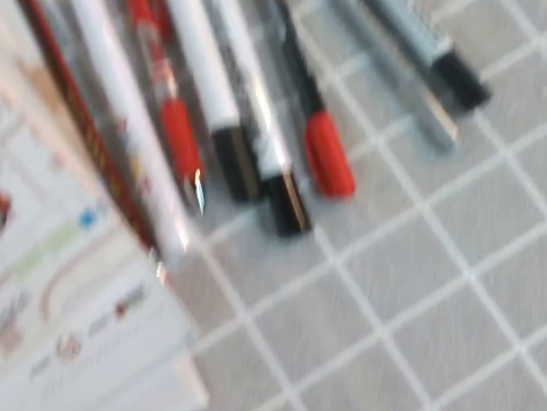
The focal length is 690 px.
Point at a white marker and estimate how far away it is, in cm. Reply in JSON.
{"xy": [177, 237], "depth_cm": 30.8}
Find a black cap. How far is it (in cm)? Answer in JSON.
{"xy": [282, 191], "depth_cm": 31.2}
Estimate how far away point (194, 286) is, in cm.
31.2
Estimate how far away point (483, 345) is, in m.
0.309
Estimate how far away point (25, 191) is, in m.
0.300
